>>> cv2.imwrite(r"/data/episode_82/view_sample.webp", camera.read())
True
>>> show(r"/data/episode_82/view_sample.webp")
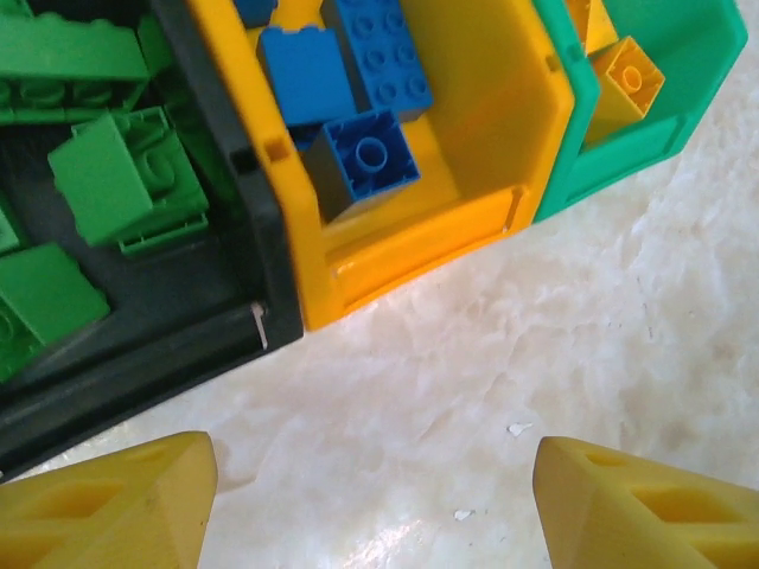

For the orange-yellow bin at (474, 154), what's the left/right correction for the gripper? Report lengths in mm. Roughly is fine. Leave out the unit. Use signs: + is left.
-47
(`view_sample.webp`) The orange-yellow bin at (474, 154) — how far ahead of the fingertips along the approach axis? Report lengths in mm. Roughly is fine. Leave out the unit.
159
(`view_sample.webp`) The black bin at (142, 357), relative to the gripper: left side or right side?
left
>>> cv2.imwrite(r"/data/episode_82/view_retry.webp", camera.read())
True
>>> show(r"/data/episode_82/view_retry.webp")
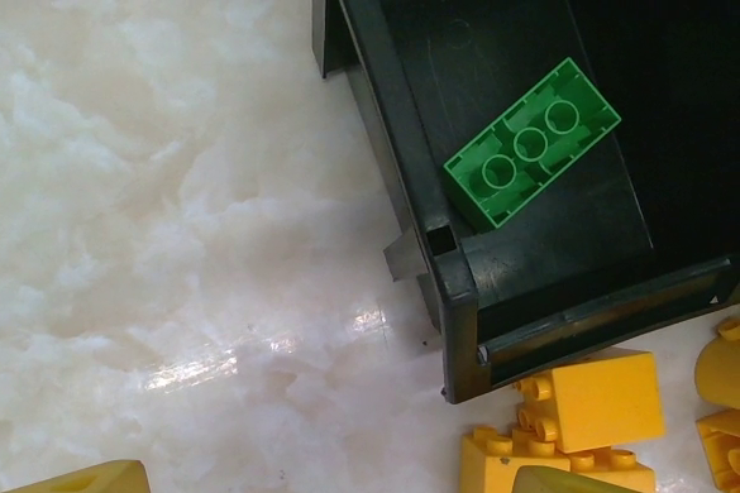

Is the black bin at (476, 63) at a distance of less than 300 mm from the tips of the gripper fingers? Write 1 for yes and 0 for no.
1
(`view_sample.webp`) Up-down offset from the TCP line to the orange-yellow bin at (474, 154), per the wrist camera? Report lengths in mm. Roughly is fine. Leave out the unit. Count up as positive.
32
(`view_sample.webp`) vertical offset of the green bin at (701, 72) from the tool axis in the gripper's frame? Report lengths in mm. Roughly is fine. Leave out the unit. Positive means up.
67
